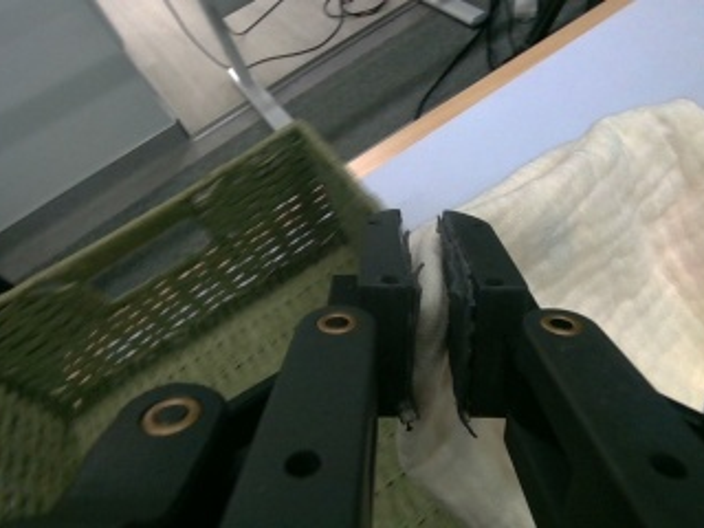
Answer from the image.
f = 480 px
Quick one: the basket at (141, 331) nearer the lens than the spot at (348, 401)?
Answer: No
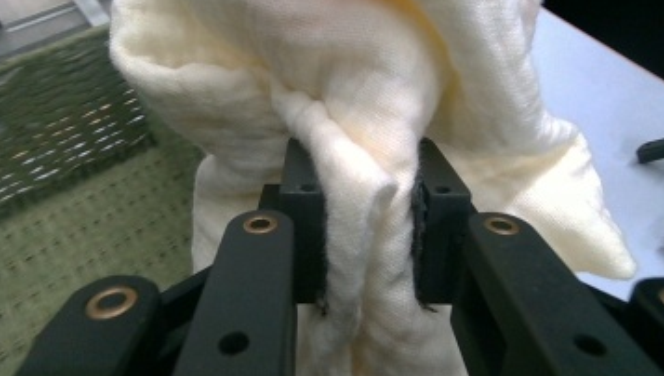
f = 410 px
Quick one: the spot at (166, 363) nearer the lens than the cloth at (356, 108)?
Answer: Yes
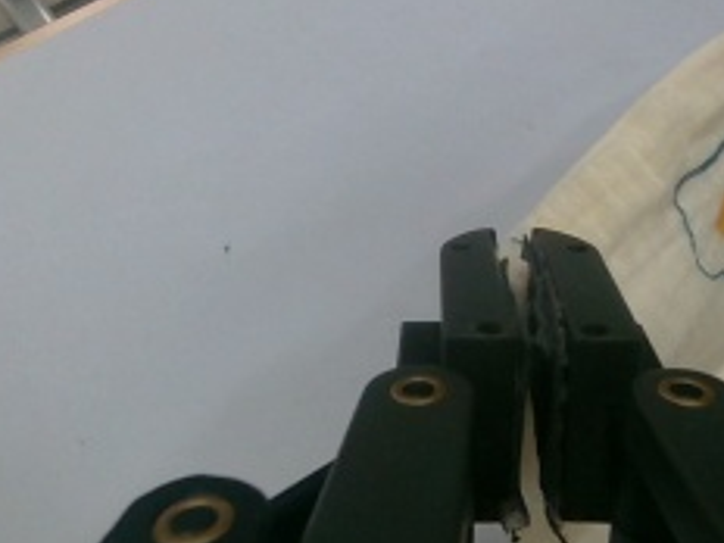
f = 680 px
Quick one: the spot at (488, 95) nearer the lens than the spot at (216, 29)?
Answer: Yes
